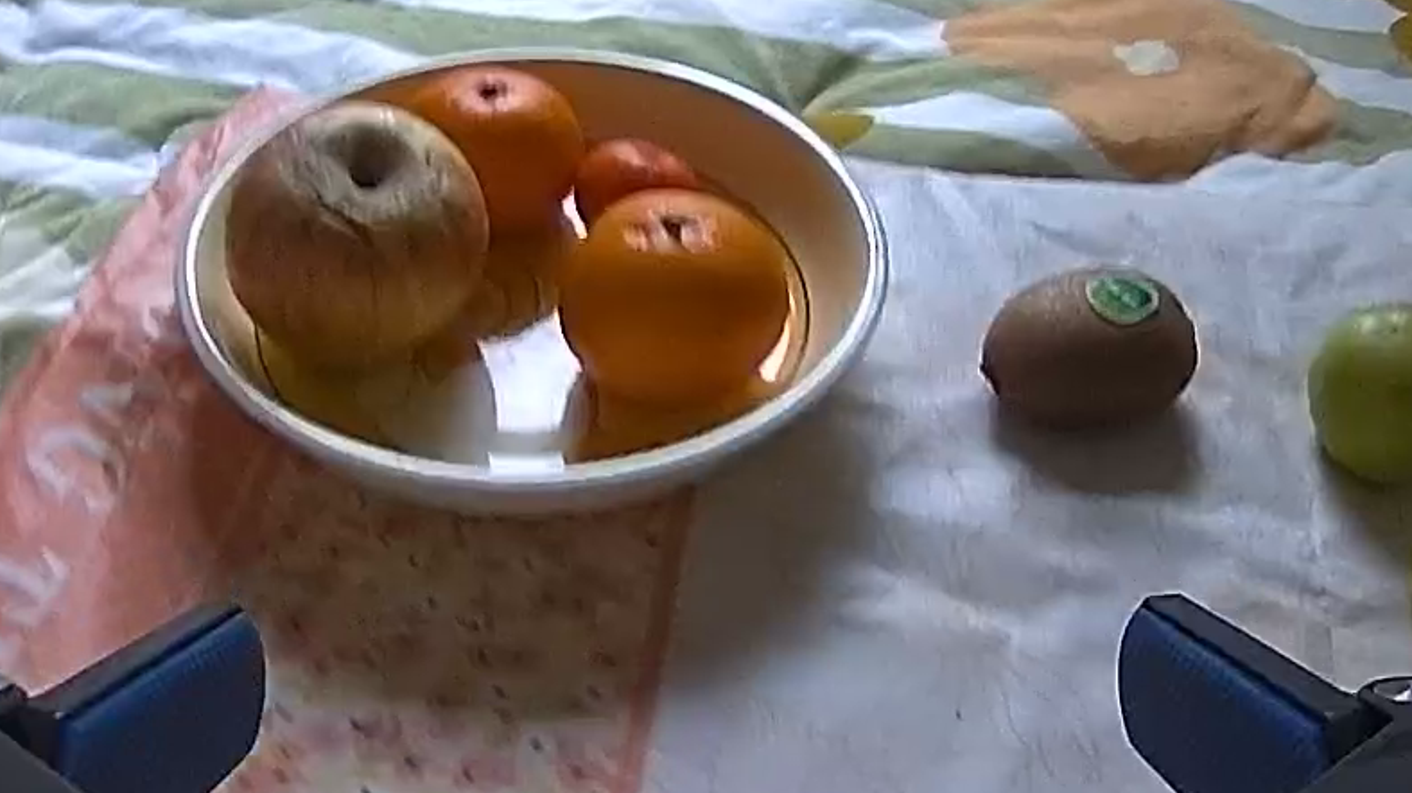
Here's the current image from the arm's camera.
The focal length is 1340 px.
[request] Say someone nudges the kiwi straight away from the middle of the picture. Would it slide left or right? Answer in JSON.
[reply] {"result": "right"}
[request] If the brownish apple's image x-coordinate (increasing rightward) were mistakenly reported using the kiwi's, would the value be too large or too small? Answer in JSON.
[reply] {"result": "too large"}
